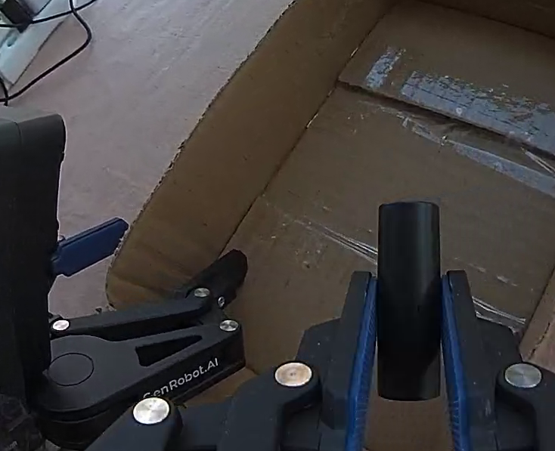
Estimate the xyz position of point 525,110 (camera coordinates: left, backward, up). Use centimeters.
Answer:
(-12.7, -21.2, 5.9)

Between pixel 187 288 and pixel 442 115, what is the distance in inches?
6.12

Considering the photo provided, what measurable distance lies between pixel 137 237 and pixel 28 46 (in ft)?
1.217

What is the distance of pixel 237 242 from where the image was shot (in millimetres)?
255

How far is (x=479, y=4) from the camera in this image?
238mm

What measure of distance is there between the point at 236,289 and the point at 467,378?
15.7cm

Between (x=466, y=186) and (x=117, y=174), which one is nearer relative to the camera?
(x=466, y=186)

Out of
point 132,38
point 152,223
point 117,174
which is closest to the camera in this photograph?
point 152,223

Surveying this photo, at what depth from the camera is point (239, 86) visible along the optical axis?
8.78 inches

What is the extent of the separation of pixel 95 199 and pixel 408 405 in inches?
9.78

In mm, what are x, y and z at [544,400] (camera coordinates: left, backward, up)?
(-43, -67, -32)

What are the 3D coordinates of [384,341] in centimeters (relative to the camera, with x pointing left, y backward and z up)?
(-2.7, -11.8, -3.0)

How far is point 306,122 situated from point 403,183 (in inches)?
2.78

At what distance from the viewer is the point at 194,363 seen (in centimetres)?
16.3

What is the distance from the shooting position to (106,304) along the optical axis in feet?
0.935

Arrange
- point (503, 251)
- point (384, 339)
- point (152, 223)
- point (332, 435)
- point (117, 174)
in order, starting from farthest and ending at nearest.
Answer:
1. point (117, 174)
2. point (152, 223)
3. point (503, 251)
4. point (384, 339)
5. point (332, 435)

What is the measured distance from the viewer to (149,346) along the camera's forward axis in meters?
0.165

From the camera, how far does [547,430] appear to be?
61 mm

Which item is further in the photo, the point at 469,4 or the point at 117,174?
the point at 117,174

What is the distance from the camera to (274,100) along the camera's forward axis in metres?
0.243

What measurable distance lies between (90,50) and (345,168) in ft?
0.993

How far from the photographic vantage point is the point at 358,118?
0.253 meters

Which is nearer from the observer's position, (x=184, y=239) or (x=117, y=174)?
(x=184, y=239)
